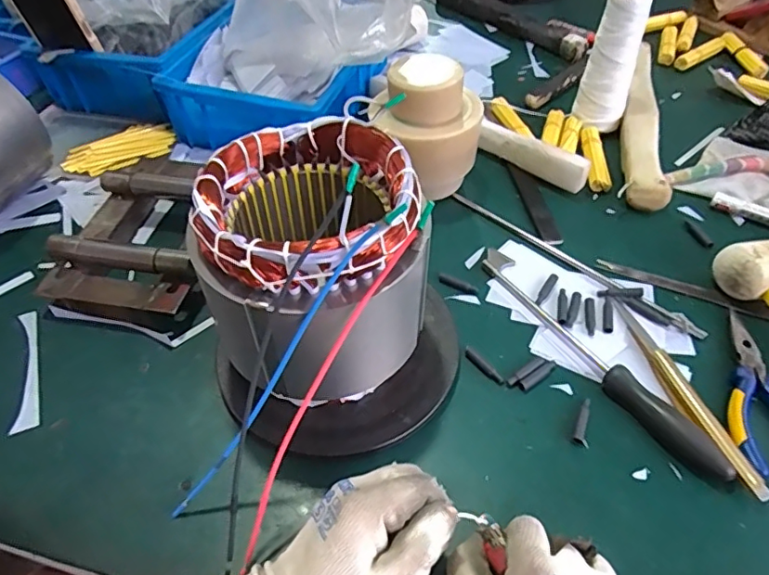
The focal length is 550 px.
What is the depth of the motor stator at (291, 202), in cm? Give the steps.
Edges: (320, 117), (320, 402)
Physical size across the line of sight ≈ 19.6 cm
Apparent size = 402 − 117 = 285 px
Distance from the camera = focal length × physical size ÷ apparent size = 550 × 19.6 ÷ 285 = 37.8 cm
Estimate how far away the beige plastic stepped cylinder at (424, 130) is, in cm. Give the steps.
Edges: (393, 62), (471, 170)
Physical size across the line of sight ≈ 13.3 cm
Apparent size = √((471 − 393)² + (170 − 62)²) = 133 px
Distance from the camera = focal length × physical size ÷ apparent size = 550 × 13.3 ÷ 133 = 55.0 cm
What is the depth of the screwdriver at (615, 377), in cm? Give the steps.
Edges: (483, 262), (731, 481)
Physical size across the line of sight ≈ 27.4 cm
Apparent size = √((731 − 483)² + (481 − 262)²) = 331 px
Distance from the camera = focal length × physical size ÷ apparent size = 550 × 27.4 ÷ 331 = 45.5 cm
